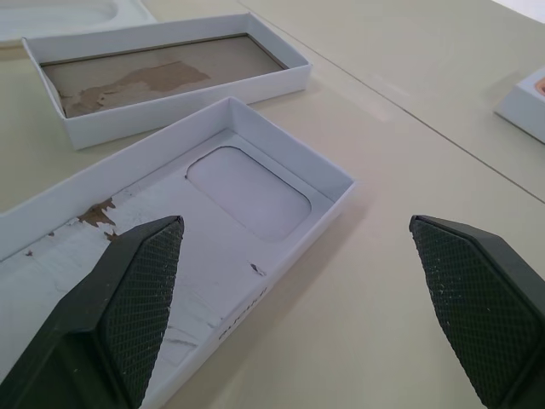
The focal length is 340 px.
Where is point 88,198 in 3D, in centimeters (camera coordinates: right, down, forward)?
(-9.6, -0.3, 18.0)

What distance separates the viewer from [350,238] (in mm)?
199

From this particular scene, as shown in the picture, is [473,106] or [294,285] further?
[473,106]

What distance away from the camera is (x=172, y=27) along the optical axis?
29.5cm

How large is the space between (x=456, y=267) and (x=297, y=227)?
12.2 centimetres

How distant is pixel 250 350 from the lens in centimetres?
14.9

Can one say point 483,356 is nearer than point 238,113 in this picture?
Yes

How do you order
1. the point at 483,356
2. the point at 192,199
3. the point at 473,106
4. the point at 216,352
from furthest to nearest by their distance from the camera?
the point at 473,106 > the point at 192,199 > the point at 216,352 > the point at 483,356

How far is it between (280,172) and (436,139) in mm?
145

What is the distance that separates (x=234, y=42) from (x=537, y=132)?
290 millimetres

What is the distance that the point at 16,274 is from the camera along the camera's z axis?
15.5cm

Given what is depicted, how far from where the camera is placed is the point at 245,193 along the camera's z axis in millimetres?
209

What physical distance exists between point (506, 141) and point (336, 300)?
23.7 cm

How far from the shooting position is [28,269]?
15.8 cm

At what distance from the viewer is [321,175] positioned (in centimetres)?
21.0

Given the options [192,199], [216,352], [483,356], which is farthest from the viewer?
[192,199]

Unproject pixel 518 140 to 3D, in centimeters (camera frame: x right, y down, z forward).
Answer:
(22.4, -5.7, 29.7)

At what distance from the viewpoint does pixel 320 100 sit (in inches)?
11.34

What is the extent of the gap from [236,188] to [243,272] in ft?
0.192

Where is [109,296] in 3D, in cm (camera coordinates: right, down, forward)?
(-2.8, 1.7, 6.0)

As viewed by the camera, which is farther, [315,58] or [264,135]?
[315,58]

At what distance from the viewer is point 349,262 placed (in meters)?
0.188

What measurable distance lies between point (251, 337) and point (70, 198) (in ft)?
0.378
